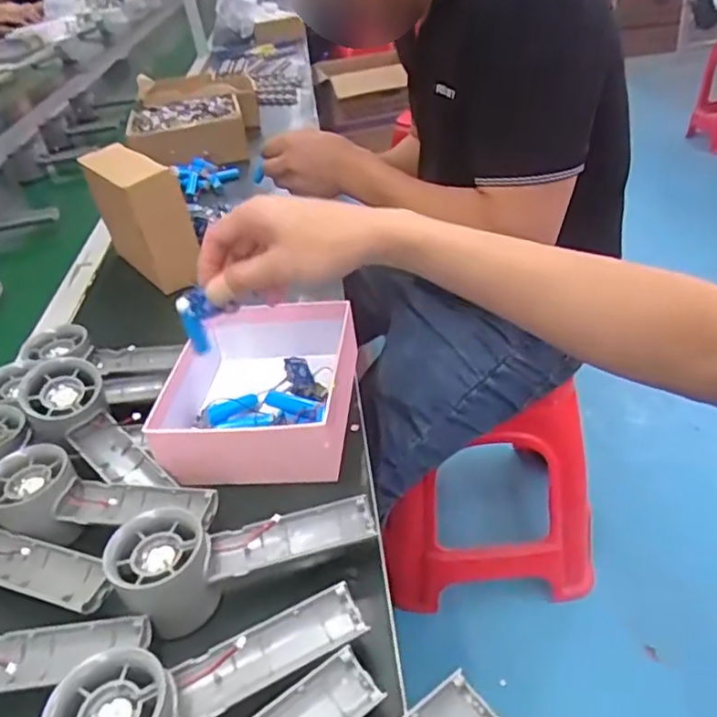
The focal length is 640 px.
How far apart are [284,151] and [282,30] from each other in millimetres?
1339

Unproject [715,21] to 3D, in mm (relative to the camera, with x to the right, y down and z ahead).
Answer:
(1323, -1249, 2303)

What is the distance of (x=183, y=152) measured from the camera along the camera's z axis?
1.02 metres

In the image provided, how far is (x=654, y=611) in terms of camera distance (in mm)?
1137

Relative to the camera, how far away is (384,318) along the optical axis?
106.7 cm

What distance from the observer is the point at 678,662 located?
1.11 meters

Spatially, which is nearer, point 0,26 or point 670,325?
point 670,325

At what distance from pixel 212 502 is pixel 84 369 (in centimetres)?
15.4

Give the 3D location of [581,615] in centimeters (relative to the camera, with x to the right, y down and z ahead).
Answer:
(40.0, 46.0, 114.2)

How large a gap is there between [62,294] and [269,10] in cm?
182.2

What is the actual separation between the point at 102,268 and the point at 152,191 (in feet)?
0.68

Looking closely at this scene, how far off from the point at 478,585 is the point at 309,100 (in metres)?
1.03

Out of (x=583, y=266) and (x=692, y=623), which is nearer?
(x=583, y=266)

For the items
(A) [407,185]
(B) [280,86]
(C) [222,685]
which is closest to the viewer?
(C) [222,685]

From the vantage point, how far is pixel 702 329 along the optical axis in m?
0.37

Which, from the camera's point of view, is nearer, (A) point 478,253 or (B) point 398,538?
(A) point 478,253

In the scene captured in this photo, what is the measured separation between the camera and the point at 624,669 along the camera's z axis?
1109 mm

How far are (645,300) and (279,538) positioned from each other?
0.27 metres

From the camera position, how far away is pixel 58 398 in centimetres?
48.5

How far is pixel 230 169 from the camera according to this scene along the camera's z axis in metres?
0.99

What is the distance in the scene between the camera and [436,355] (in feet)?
2.82

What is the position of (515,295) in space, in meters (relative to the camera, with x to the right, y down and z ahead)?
(0.101, -0.041, 0.407)

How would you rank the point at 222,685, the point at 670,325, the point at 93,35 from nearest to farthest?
the point at 222,685 → the point at 670,325 → the point at 93,35
